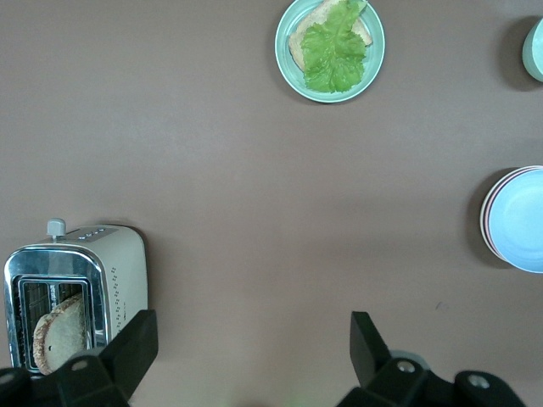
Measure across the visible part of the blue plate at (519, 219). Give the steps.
Physical span ≈ 17.0 cm
Edge pixels: (515, 177), (515, 265)
Apparent span = 265 − 177 = 88 px
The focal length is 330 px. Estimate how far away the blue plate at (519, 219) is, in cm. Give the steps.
Distance from the camera = focal length × physical span ÷ apparent span = 330 × 17.0 ÷ 88 = 63.8 cm
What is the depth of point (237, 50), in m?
0.60
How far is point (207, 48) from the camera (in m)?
0.60
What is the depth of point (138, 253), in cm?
61.6
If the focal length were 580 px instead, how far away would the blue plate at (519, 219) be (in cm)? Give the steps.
Distance from the camera = focal length × physical span ÷ apparent span = 580 × 17.0 ÷ 88 = 112.0 cm
